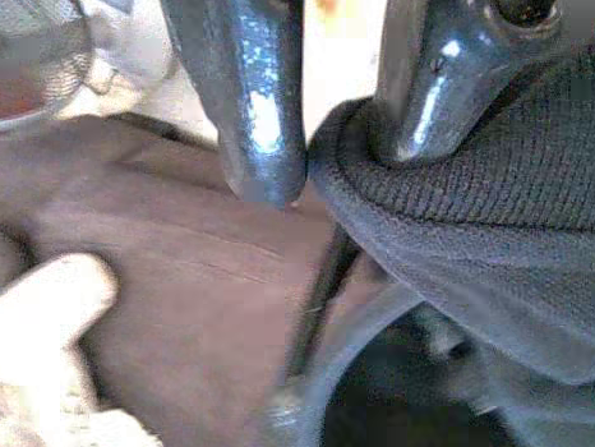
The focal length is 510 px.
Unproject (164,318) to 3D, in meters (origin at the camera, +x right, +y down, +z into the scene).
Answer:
(-0.133, 0.095, 0.514)

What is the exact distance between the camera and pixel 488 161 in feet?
0.252

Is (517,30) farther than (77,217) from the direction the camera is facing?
No

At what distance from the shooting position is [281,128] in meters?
0.070

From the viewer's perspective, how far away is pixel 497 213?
0.075 m

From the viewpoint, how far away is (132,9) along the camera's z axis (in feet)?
2.381

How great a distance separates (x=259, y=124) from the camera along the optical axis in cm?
6.8

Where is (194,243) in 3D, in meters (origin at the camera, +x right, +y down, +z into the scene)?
(-0.110, 0.022, 0.556)

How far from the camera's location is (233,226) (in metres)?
0.576

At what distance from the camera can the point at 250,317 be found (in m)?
0.496

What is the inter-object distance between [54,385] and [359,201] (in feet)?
1.514

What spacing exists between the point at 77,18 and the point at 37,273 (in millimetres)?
277

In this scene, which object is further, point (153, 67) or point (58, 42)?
point (153, 67)

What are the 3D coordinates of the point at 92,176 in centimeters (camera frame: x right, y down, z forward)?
(-25.6, -5.8, 65.1)

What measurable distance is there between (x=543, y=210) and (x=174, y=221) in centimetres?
53.4

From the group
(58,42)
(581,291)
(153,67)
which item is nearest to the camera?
(581,291)

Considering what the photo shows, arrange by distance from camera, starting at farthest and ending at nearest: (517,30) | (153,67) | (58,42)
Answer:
(153,67), (58,42), (517,30)

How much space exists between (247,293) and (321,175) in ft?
1.441

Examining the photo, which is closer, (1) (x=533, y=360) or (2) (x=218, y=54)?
(2) (x=218, y=54)

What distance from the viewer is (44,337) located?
0.482 meters

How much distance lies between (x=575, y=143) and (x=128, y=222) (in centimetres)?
56.1

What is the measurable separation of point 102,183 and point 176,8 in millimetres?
617

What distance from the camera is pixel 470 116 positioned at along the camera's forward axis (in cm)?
6.9
